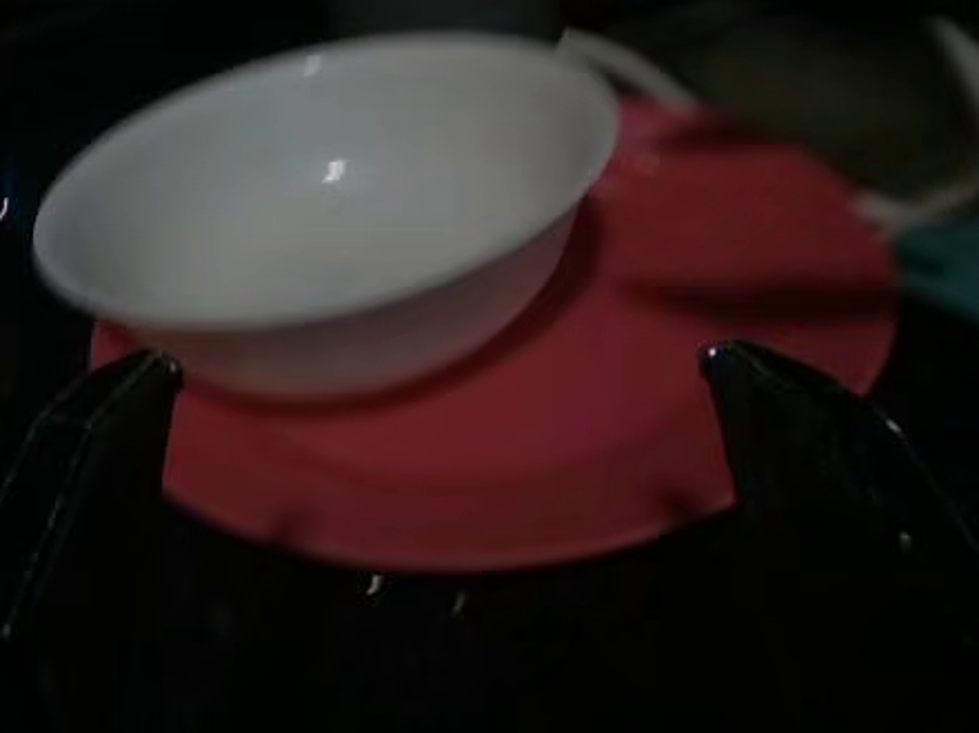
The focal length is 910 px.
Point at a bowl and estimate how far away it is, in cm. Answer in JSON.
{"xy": [331, 209], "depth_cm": 27.9}
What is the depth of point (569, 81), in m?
0.260
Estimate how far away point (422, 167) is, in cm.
28.1
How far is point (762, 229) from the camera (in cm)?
26.2
